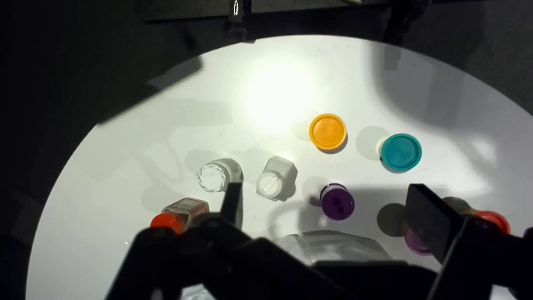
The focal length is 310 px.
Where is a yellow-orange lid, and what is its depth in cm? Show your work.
Location: (328, 127)
Edges: (309, 132), (346, 132)
Apparent size = 346 - 309 = 37 px
Physical size ≈ 5.1 cm
Distance = focal length * physical size / apparent size = 310 * 5.1 / 37 = 42.7 cm
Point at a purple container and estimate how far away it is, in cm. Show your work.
Location: (337, 202)
Edges: (321, 204), (353, 198)
Apparent size = sqrt((353 - 321)^2 + (204 - 198)^2) = 33 px
Physical size ≈ 4.4 cm
Distance = focal length * physical size / apparent size = 310 * 4.4 / 33 = 41.3 cm
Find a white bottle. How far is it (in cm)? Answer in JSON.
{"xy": [275, 163], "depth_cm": 45.5}
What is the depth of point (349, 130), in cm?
47.0
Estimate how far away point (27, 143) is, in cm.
148.5
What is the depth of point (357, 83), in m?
0.465
